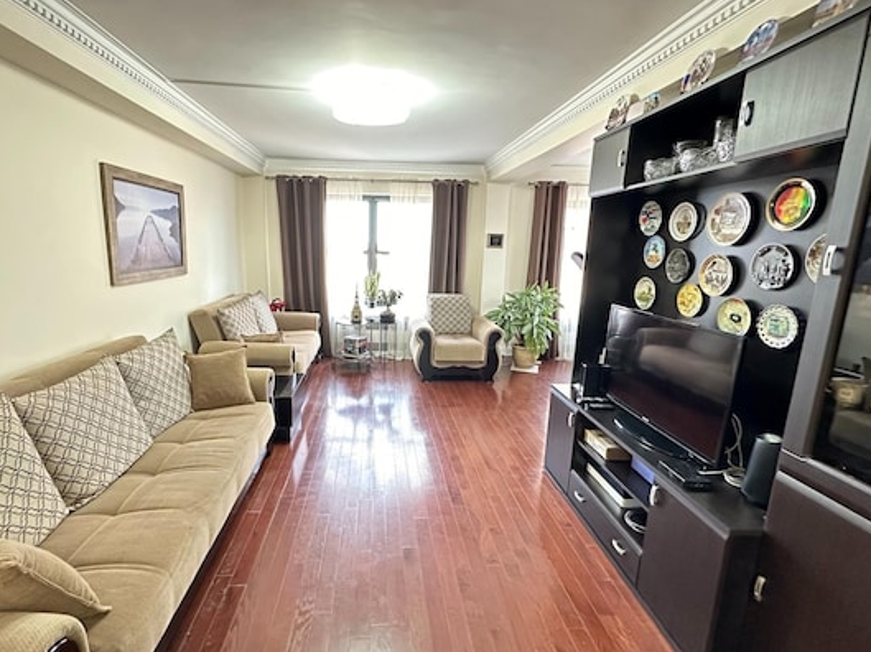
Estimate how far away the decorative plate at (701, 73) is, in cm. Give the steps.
Edges: (713, 49), (686, 93)
Physical size ≈ 20.9 cm
Apparent size = √((713 - 686)² + (93 - 49)²) = 52 px
Focal length ≈ 430 px
Depth = focal length × physical size / apparent size = 430 × 20.9 / 52 = 172.8 cm
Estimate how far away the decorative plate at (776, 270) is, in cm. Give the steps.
Edges: (773, 243), (773, 291)
Physical size ≈ 18.7 cm
Apparent size = 291 - 243 = 48 px
Depth = focal length × physical size / apparent size = 430 × 18.7 / 48 = 167.5 cm
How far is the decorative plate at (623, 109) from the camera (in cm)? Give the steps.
Edges: (632, 93), (607, 131)
Physical size ≈ 24.1 cm
Apparent size = √((632 - 607)² + (131 - 93)²) = 45 px
Depth = focal length × physical size / apparent size = 430 × 24.1 / 45 = 230.3 cm
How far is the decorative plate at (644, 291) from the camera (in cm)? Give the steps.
Edges: (644, 276), (644, 310)
Physical size ≈ 19.8 cm
Apparent size = 310 - 276 = 34 px
Depth = focal length × physical size / apparent size = 430 × 19.8 / 34 = 250.4 cm
